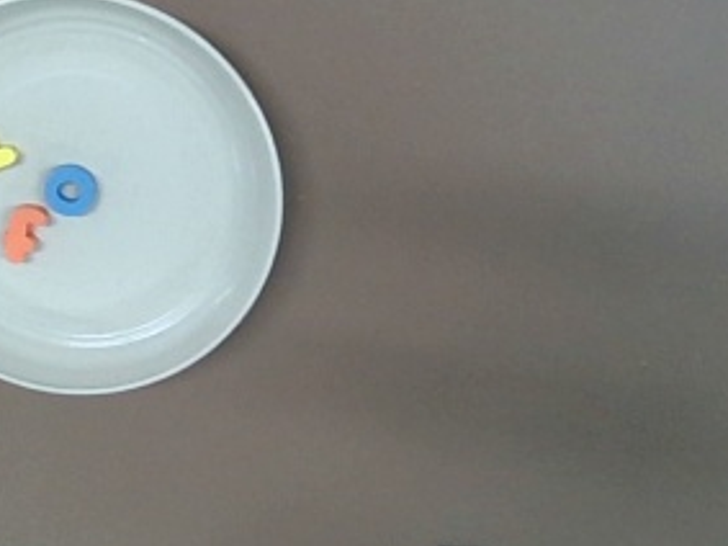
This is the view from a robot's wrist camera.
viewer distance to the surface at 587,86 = 49.2 centimeters
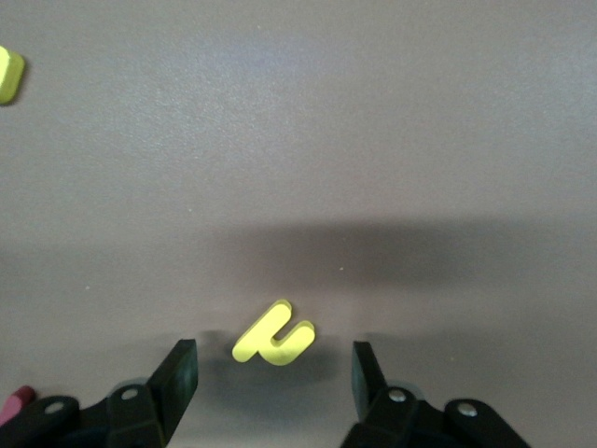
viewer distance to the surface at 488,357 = 16.6 centimeters
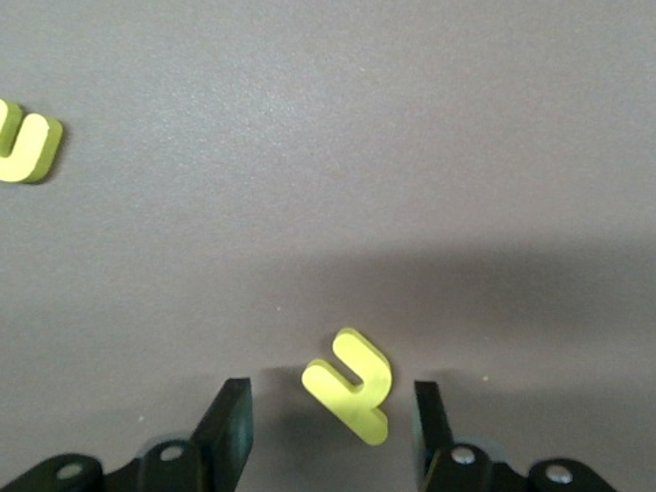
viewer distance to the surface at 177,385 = 18.4 centimeters
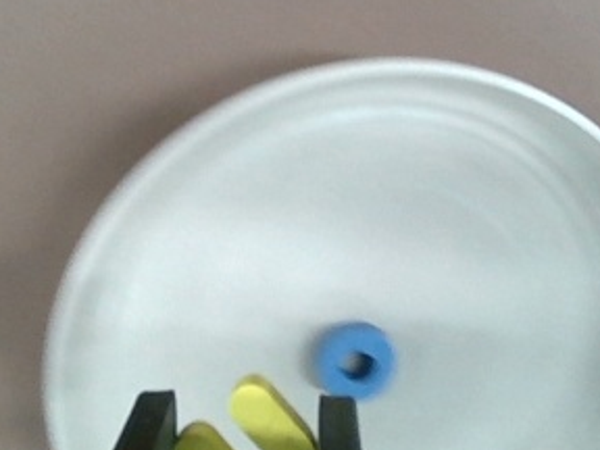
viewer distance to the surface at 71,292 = 22.8 centimeters
